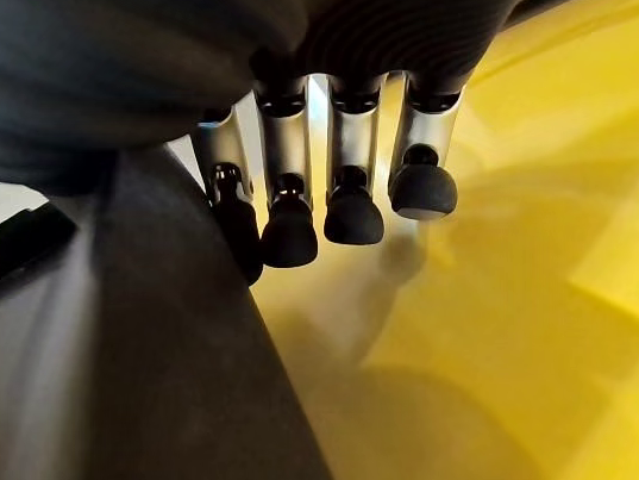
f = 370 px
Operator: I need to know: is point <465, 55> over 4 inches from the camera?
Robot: no
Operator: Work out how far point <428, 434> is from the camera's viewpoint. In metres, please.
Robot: 0.12 metres
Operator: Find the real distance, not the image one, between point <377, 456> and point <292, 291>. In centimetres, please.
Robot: 8 centimetres
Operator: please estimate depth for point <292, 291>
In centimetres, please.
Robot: 18 centimetres
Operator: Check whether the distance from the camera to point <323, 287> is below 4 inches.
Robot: no
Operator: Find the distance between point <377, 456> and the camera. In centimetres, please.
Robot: 13 centimetres
